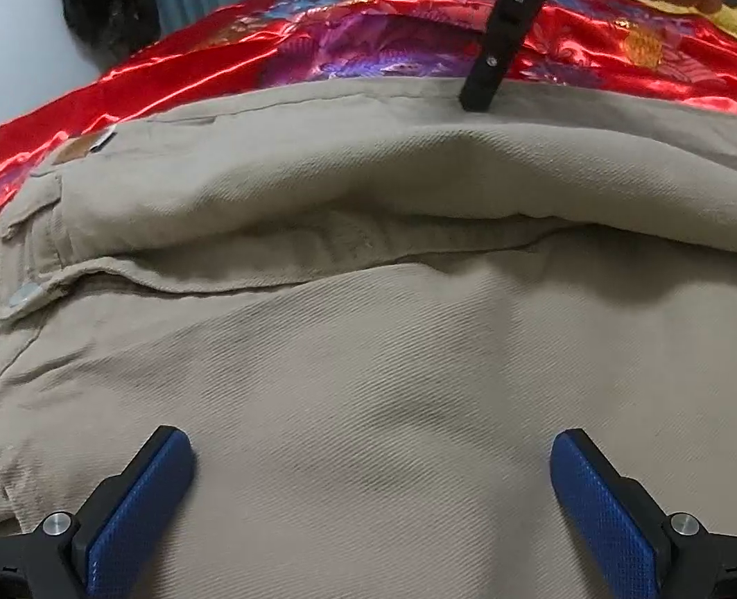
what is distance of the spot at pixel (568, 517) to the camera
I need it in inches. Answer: It's roughly 3.4 inches from the lens.
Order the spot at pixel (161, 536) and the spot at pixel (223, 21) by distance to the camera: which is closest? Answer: The spot at pixel (161, 536), by the look of it.
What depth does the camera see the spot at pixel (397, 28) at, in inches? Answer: It's roughly 11.1 inches from the lens.
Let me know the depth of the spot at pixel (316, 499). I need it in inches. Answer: About 3.5 inches from the camera.
